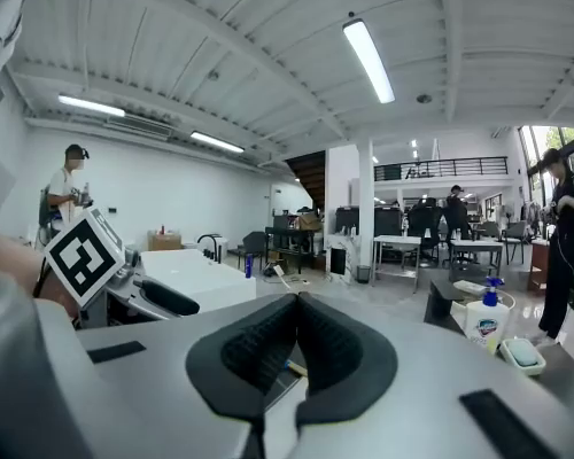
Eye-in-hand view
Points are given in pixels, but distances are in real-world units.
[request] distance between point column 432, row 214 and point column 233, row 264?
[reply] roughly 436.9 centimetres
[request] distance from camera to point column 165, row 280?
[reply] Approximately 128.2 centimetres.
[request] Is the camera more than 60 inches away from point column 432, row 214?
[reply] Yes.
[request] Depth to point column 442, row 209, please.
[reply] Looks like 234.1 centimetres.
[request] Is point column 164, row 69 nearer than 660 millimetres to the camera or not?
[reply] No.
